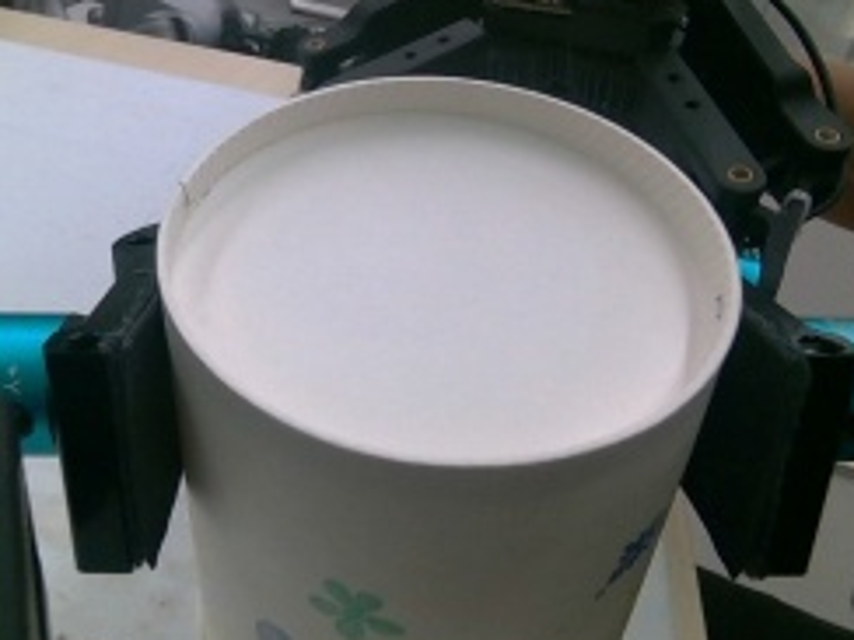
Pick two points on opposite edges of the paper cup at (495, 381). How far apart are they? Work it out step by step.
Actual size ≈ 5.3 cm
Edges: (176, 381), (712, 381)
Apparent size = 712 − 176 = 536 px
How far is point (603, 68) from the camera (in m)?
0.185
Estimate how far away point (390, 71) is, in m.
0.188
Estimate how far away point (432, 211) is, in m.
0.095
